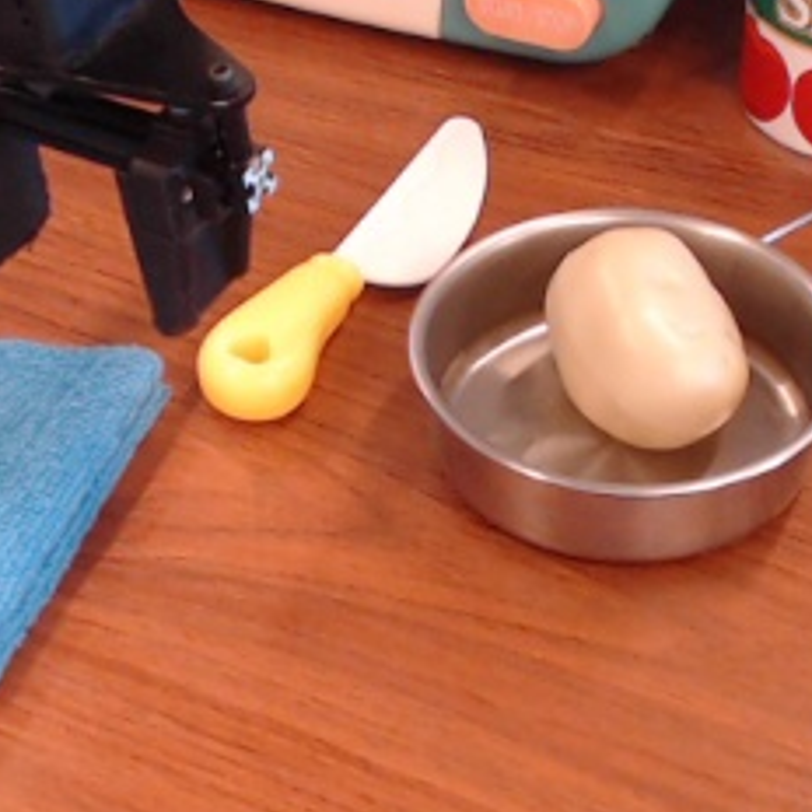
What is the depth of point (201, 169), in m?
0.426
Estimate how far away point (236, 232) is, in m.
0.458
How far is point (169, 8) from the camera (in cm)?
43.0
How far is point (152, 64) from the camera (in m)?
0.417
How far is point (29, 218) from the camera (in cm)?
49.2
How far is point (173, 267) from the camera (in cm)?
43.8
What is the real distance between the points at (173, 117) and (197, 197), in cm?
1.7
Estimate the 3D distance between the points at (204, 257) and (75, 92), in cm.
4.3
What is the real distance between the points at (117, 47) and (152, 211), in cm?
3.3
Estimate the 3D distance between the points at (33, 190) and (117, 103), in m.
0.056
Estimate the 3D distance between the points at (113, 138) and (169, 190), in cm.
2.3
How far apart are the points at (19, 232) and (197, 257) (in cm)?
7.2
